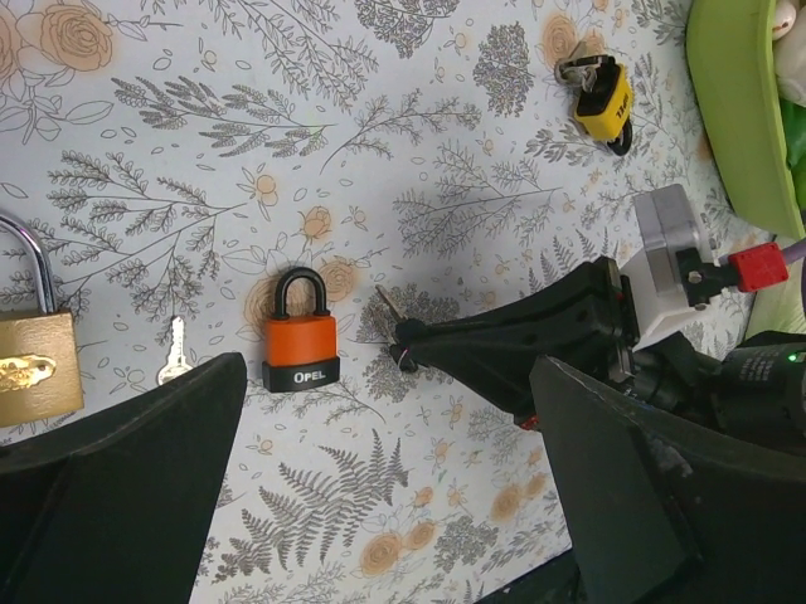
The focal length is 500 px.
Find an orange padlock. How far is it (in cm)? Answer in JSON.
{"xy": [304, 361], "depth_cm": 29.1}
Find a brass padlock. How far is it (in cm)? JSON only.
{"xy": [40, 378], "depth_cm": 22.5}
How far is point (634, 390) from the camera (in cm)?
27.3
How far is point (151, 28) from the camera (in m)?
0.23
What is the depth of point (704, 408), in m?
0.27
